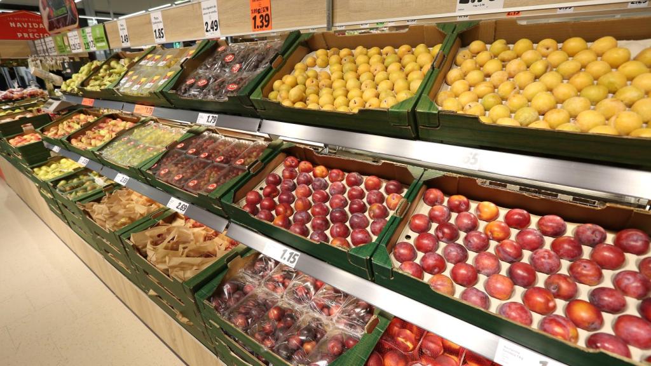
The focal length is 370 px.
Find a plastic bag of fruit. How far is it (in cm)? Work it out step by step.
Location: (275, 323)
Opposite edges: (255, 340), (296, 307)
Apparent size = √((296 − 255)² + (340 − 307)²) = 53 px
Actual size ≈ 13.2 cm
Distance = focal length × actual size / apparent size = 370 × 13.2 / 53 = 92.2 cm
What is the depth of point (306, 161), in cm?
109.2
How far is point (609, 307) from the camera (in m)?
0.60
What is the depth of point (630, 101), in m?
0.61
